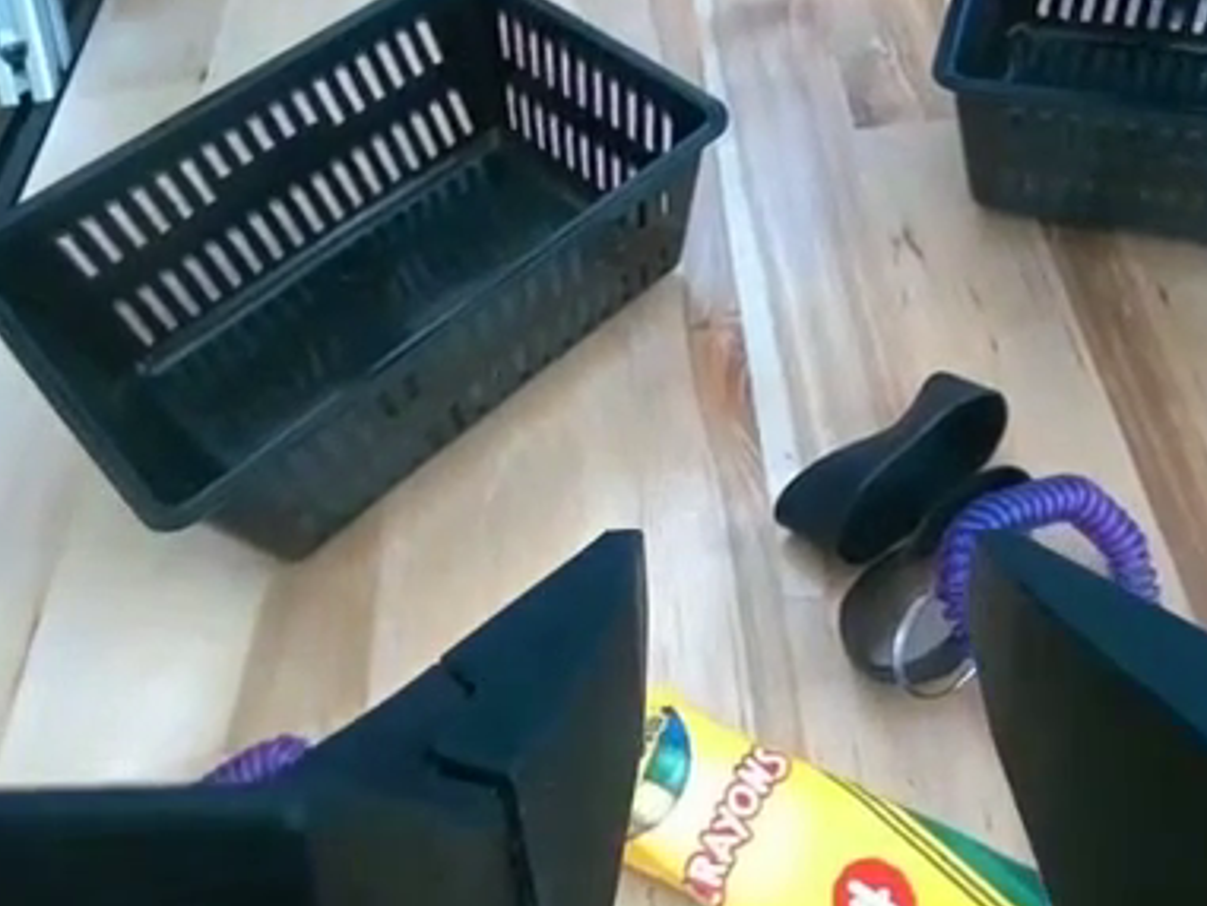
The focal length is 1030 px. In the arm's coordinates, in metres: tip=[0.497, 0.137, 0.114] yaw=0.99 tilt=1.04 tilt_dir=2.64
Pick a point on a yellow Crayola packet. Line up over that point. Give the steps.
Yellow Crayola packet: pixel (825, 869)
Spot straight below the gripper: (864, 829)
Gap right in the image ≈ -0.007 m
Gap up in the image ≈ -0.007 m
Image right, in the arm's axes = (cos(yaw), sin(yaw)) = (cos(0.99), sin(0.99)) = (0.549, 0.836)
Image up, in the arm's axes = (-sin(yaw), cos(yaw)) = (-0.836, 0.549)
Move = gap right * image right + gap up * image up = -0.007 * (0.549, 0.836) + (-0.007) * (-0.836, 0.549) = (0.002, -0.010) m
New position = tip + move = (0.497, 0.137) + (0.002, -0.010) = (0.499, 0.127) m
Distance to move = sqrt(0.002^2 + (-0.010)^2) = 0.010 m
Lined up before the move (within 0.02 m)? 0.010 < 0.02, so yes
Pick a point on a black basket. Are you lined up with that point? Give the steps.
Black basket: pixel (305, 277)
Spot straight below the gripper: (864, 829)
Gap right in the image ≈ -0.149 m
Gap up in the image ≈ 0.157 m
Image right, in the arm's axes = (cos(yaw), sin(yaw)) = (cos(0.99), sin(0.99)) = (0.549, 0.836)
Image up, in the arm's axes = (-sin(yaw), cos(yaw)) = (-0.836, 0.549)
Move = gap right * image right + gap up * image up = -0.149 * (0.549, 0.836) + 0.157 * (-0.836, 0.549) = (-0.213, -0.038) m
New position = tip + move = (0.497, 0.137) + (-0.213, -0.038) = (0.284, 0.099) m
Distance to move = sqrt((-0.213)^2 + (-0.038)^2) = 0.216 m
Lined up (within 0.02 m)? 0.216 >= 0.02, so no
